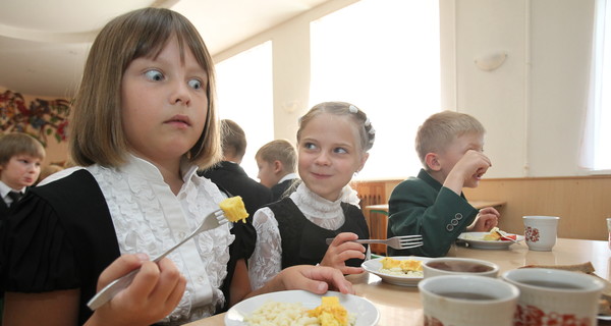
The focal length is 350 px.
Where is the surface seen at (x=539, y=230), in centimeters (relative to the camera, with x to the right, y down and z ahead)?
(85, 25, 127)

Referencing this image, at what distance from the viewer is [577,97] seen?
3371 mm

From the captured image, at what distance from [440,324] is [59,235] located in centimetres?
79

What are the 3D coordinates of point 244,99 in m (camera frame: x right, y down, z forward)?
(-1.27, -1.34, 7.35)

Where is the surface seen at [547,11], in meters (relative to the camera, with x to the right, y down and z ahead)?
(2.43, -1.52, 3.52)

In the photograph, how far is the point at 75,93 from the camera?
0.99 m

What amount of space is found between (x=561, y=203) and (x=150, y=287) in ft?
13.1

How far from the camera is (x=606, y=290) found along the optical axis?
0.68 meters

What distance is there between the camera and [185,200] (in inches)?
39.7

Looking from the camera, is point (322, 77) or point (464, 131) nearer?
point (464, 131)

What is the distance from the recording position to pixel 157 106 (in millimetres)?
875

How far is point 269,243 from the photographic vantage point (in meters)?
1.37

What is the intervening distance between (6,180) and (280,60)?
4301mm

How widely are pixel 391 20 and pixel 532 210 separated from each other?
2.88 m

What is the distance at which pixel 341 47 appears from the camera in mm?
5352

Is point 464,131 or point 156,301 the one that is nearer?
point 156,301

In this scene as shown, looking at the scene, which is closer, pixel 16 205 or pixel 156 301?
pixel 156 301

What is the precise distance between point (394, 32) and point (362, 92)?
2.95 ft

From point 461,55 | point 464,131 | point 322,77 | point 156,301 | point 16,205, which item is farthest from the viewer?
point 322,77

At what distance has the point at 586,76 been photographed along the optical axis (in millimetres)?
3322

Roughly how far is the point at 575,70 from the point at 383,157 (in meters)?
2.25

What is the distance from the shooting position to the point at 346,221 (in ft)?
4.99

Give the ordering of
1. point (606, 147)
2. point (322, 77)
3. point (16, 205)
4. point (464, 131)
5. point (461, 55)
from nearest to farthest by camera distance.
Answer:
1. point (16, 205)
2. point (464, 131)
3. point (606, 147)
4. point (461, 55)
5. point (322, 77)
